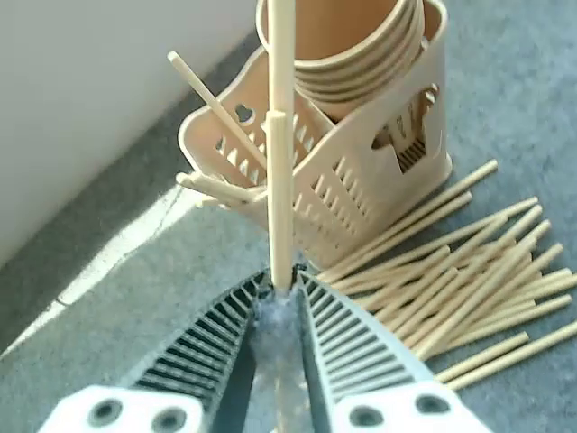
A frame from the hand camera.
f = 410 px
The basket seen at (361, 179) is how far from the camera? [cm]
That's 25.6cm.

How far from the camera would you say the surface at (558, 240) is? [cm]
About 28.9cm from the camera.

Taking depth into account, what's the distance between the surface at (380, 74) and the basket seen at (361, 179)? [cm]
Around 8.0cm.

